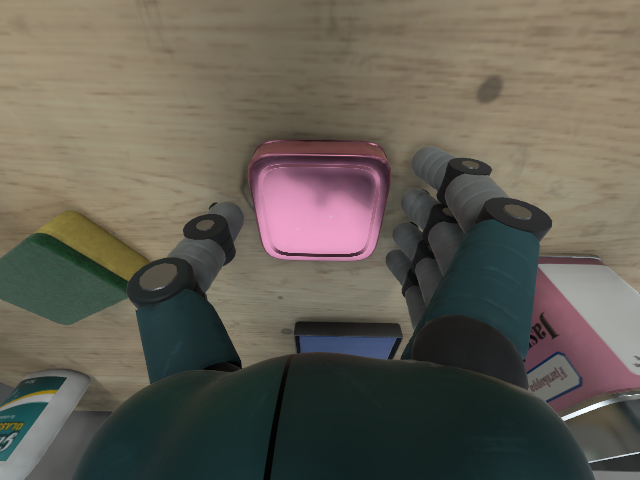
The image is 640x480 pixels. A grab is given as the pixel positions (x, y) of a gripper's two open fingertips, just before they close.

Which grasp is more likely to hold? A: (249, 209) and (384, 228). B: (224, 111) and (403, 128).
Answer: A

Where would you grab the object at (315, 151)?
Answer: [[247, 202], [390, 204]]

